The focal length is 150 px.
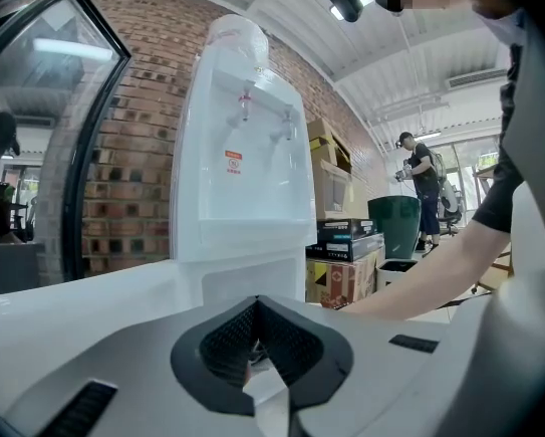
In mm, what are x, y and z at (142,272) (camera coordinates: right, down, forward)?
(-149, 64, 134)

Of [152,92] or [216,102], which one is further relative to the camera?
[152,92]

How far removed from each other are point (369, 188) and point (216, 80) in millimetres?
2609

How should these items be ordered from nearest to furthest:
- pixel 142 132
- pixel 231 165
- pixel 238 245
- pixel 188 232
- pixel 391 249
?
pixel 188 232 < pixel 238 245 < pixel 231 165 < pixel 142 132 < pixel 391 249

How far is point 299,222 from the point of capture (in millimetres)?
300

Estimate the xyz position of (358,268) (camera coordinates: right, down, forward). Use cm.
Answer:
(29.4, 17.0, 47.2)

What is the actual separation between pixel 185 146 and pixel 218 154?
0.07 metres

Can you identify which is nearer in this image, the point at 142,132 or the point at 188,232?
the point at 188,232

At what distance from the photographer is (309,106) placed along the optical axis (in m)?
1.18

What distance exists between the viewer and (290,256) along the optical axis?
35.1cm

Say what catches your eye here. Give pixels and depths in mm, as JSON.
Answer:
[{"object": "dispenser", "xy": [244, 162], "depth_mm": 276}]

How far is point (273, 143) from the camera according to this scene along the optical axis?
32.7 cm

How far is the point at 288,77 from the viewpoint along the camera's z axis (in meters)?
1.03

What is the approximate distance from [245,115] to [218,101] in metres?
0.07

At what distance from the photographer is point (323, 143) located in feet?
1.95

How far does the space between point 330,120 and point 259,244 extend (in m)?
1.78

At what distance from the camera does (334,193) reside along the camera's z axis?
1.928 feet

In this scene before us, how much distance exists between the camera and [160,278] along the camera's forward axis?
0.488 ft
